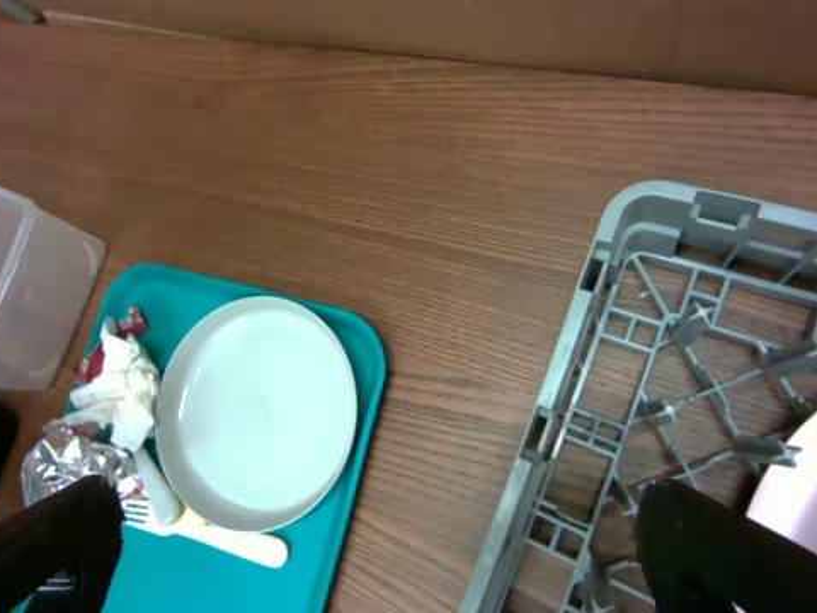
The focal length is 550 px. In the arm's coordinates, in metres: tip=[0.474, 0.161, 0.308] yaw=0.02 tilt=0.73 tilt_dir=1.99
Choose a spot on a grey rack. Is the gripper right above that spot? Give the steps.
Grey rack: at (748, 307)
Where the gripper would land: (511, 461)
Error right in the image: about 0.143 m
Error up in the image: about 0.093 m
Image right, in the arm's axes = (cos(yaw), sin(yaw)) = (cos(0.02), sin(0.02)) = (1.000, 0.020)
Image up, in the arm's axes = (-sin(yaw), cos(yaw)) = (-0.020, 1.000)
Move = error right * image right + error up * image up = 0.143 * (1.000, 0.020) + 0.093 * (-0.020, 1.000) = (0.141, 0.096) m
Target = tip + move = (0.474, 0.161) + (0.141, 0.096) = (0.615, 0.257) m
Length of the move = sqrt(0.141^2 + 0.096^2) = 0.171 m
Lined up (within 0.02 m)? 0.171 >= 0.02, so no
